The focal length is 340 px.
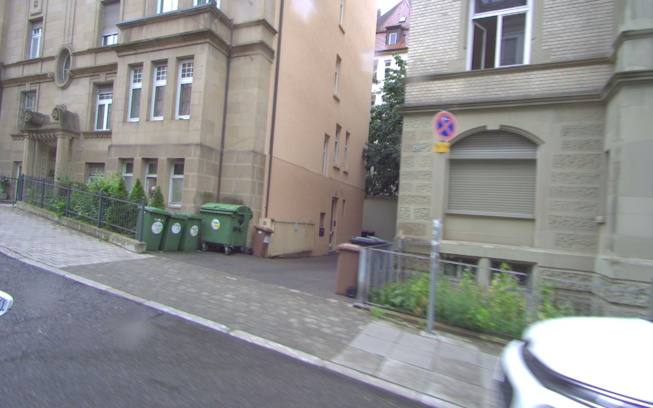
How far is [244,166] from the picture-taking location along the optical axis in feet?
35.3

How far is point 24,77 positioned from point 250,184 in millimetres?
13218

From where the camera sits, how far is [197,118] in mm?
10354

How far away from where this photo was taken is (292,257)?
1336 centimetres

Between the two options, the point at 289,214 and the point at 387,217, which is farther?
the point at 387,217

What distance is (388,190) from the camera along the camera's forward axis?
26.1 meters

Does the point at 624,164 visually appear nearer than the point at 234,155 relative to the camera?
Yes

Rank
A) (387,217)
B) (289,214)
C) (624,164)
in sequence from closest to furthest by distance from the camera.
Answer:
(624,164) → (289,214) → (387,217)

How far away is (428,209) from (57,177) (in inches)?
513

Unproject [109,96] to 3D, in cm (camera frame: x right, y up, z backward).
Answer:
(-929, 477, -1427)

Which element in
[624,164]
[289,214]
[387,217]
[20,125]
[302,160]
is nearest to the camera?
[624,164]

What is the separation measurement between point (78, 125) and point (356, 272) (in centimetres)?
1419

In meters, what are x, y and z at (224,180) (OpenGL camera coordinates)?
(-3.39, 1.05, -11.05)

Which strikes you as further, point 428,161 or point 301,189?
point 301,189

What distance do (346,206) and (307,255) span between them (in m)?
5.07

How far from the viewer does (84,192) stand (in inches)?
451

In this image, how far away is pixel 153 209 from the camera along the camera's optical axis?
8.29 meters

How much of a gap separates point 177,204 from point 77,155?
6767 mm

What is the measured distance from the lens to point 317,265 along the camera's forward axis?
37.5 feet

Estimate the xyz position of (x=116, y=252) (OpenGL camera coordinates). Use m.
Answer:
(-4.82, -0.85, -7.64)

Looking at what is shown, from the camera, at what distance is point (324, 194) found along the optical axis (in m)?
15.9

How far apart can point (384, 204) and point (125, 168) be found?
20.9 meters

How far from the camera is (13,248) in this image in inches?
257
